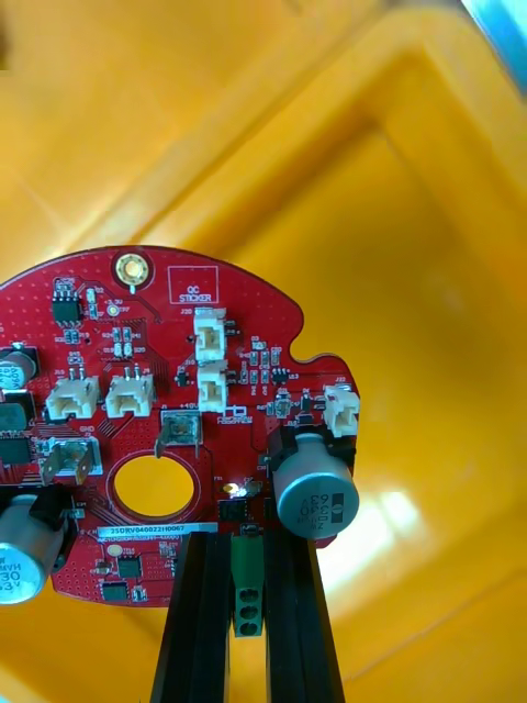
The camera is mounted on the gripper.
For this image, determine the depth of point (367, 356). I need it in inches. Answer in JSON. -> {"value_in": 9.2}
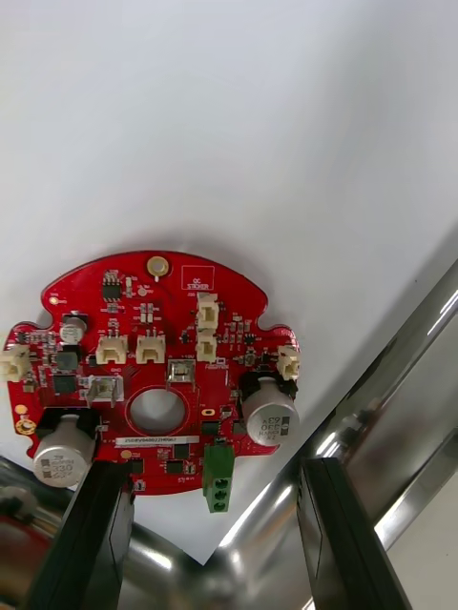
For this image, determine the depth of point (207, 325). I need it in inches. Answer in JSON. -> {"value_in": 4.2}
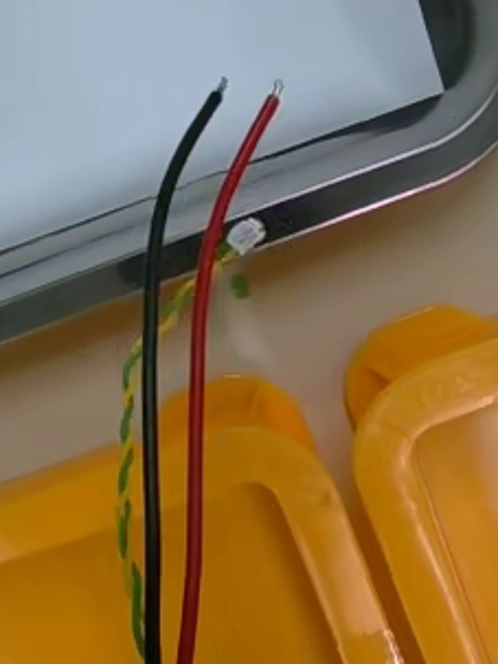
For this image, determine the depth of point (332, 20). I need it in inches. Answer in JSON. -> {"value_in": 9.8}
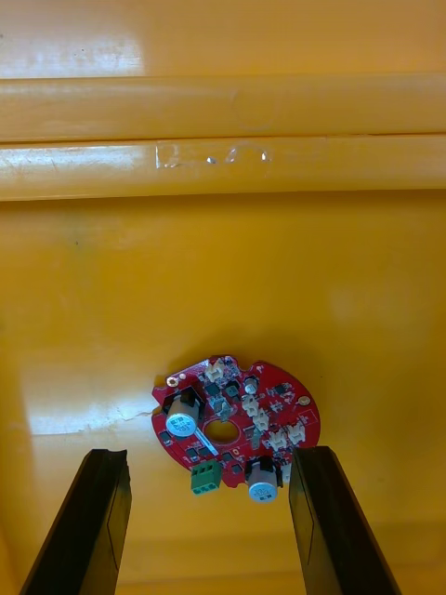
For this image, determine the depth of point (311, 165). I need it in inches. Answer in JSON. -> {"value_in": 4.1}
